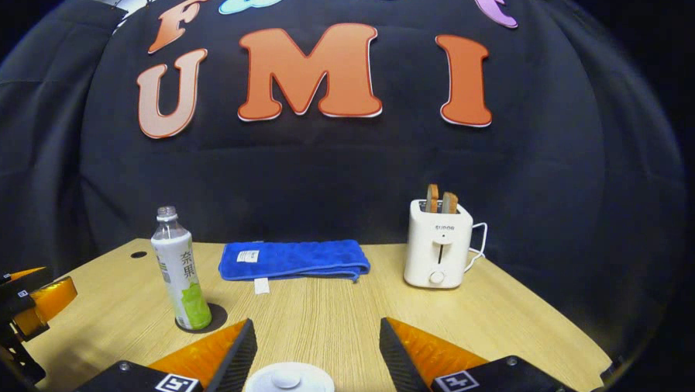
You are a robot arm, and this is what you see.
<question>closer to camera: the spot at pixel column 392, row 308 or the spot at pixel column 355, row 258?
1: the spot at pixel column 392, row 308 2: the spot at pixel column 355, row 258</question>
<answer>1</answer>
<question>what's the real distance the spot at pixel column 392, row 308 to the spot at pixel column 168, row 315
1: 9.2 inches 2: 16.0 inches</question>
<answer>2</answer>
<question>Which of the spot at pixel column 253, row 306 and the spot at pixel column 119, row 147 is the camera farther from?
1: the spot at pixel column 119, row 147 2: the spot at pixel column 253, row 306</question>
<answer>1</answer>
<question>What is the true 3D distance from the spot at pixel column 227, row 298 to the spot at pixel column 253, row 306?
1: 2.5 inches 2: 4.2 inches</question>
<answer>1</answer>
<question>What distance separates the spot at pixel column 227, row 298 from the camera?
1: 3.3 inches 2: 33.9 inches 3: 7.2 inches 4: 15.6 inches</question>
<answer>4</answer>
